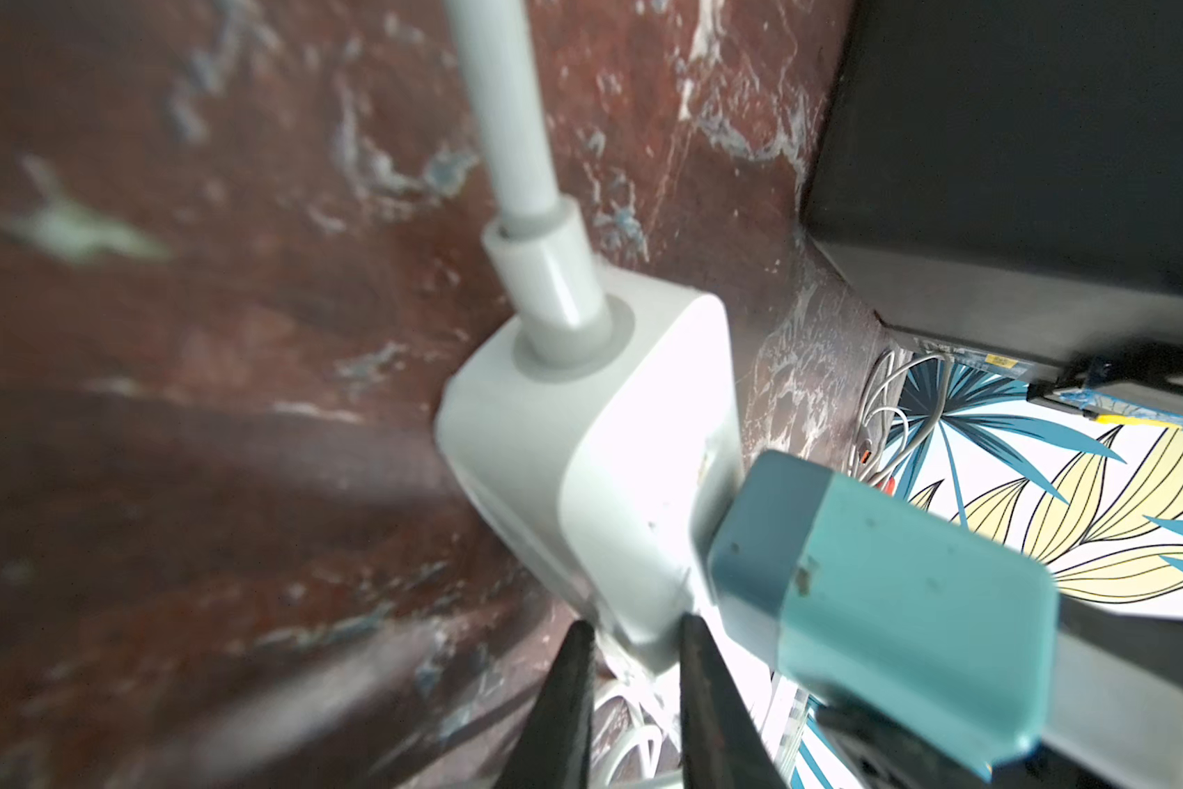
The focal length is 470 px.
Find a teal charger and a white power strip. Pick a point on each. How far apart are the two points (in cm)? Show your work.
Teal charger: pixel (885, 604), depth ≈ 6.9 cm
White power strip: pixel (603, 459), depth ≈ 5.8 cm
Offset across the image ≈ 4.6 cm
Depth offset = 6.9 - 5.8 = 1.1 cm
Straight-line distance = √(offset across the image² + depth offset²) = √(4.6² + 1.1²) = 4.7 cm
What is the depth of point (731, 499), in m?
0.088
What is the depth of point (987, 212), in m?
0.123
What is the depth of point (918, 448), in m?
0.667
